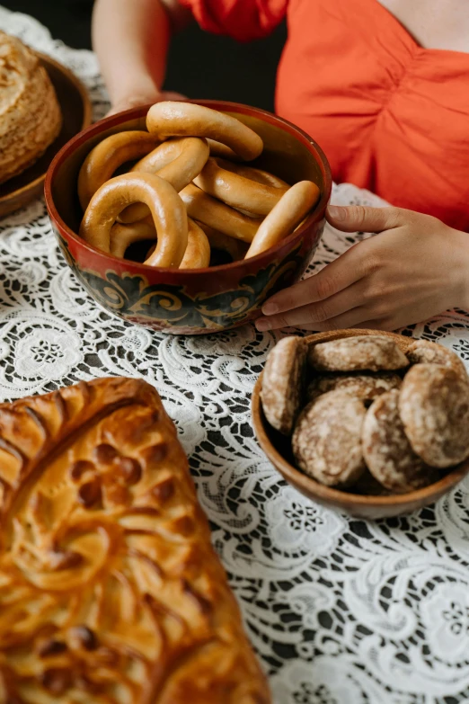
- the wooden bowl near 190,287_width: 0.200 meters
- dist the wooden bowl near 190,287 to the ring-shaped dry bagel near 203,127: 0.148 meters
- the powdered cookie near 392,448 maximum length: 0.062 meters
- the ring-shaped dry bagel near 203,127/the powdered cookie near 392,448 closer to camera: the powdered cookie
- the ring-shaped dry bagel near 203,127 span: 0.096 meters
